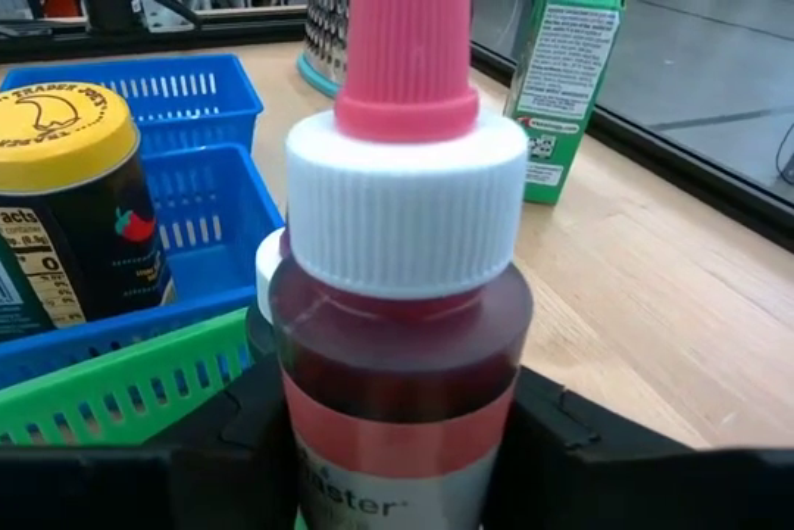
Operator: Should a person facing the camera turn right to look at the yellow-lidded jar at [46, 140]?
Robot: yes
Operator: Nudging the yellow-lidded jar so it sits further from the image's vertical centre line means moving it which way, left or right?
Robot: left
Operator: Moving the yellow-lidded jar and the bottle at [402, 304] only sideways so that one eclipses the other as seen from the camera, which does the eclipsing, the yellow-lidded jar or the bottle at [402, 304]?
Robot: the bottle
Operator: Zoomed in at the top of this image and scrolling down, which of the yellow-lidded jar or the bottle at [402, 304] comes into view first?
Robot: the yellow-lidded jar
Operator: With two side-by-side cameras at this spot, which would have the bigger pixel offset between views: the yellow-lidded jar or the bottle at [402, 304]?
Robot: the bottle
